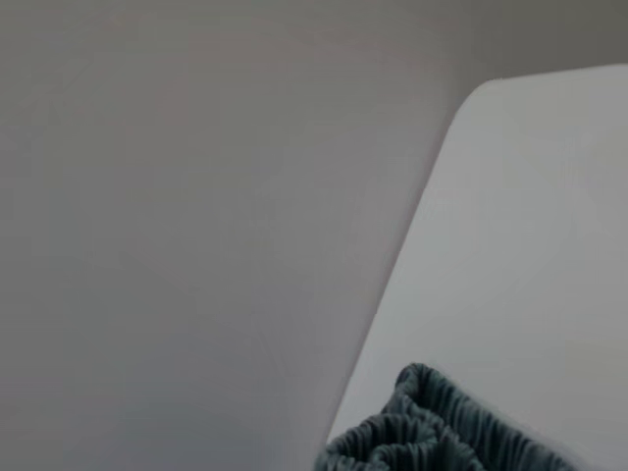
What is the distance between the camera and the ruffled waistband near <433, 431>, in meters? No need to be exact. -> 0.26 meters
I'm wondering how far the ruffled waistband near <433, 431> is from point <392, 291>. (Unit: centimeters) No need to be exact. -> 13 centimeters
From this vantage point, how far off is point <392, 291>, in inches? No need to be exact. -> 15 inches
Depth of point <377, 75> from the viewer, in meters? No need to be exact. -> 0.37 meters
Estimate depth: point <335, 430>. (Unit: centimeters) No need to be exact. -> 39 centimeters
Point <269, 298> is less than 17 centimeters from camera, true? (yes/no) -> No
